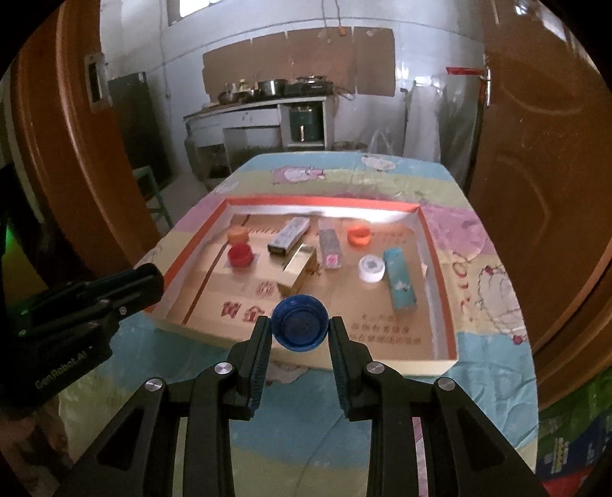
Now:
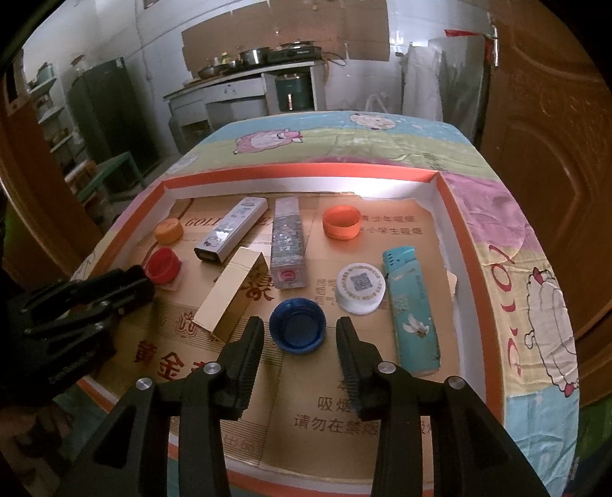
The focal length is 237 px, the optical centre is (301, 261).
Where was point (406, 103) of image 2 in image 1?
[408, 138]
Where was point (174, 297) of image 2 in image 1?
[252, 274]
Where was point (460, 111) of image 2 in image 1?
[457, 143]
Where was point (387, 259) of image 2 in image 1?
[386, 255]
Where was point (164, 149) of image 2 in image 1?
[178, 167]
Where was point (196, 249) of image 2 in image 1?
[269, 246]
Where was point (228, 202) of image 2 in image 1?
[278, 219]
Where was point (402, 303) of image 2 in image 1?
[394, 275]
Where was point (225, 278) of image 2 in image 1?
[293, 262]
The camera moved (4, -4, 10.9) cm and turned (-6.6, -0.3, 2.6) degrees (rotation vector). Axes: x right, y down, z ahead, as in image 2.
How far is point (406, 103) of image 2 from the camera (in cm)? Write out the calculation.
In image 1: (408, 138)
Lens distortion: too large to triangulate
Estimated depth ≈ 100.4 cm
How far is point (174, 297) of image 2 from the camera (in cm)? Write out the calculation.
In image 1: (252, 274)
Lens distortion: too large to triangulate
Estimated depth ≈ 15.8 cm
